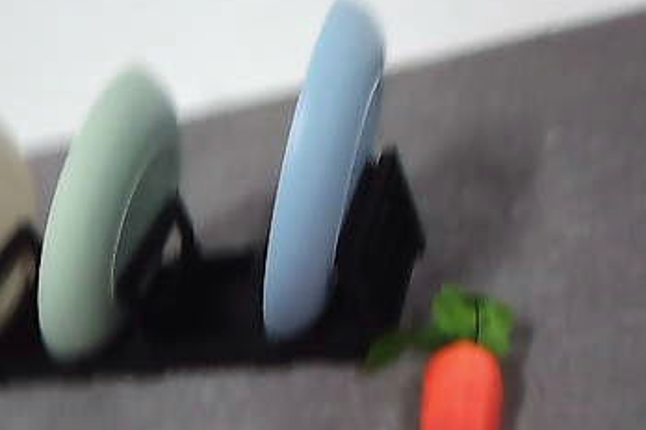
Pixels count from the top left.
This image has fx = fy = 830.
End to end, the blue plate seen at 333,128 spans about 177 millimetres.
